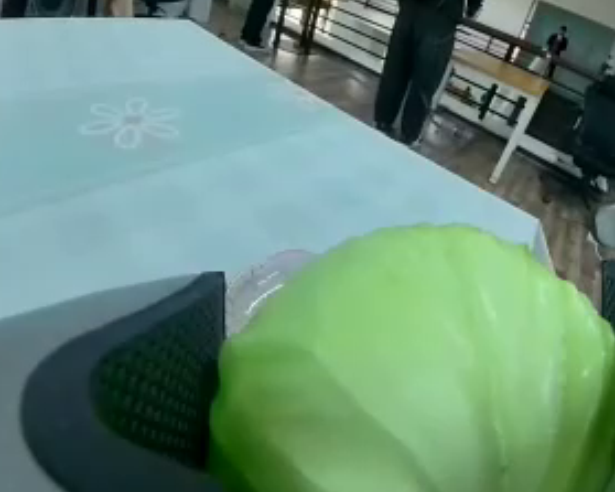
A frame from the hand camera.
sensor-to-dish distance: 34.7 cm
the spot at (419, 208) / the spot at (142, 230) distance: 37.8 cm
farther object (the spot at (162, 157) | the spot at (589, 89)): the spot at (589, 89)
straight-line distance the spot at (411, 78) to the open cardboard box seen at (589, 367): no open cardboard box visible
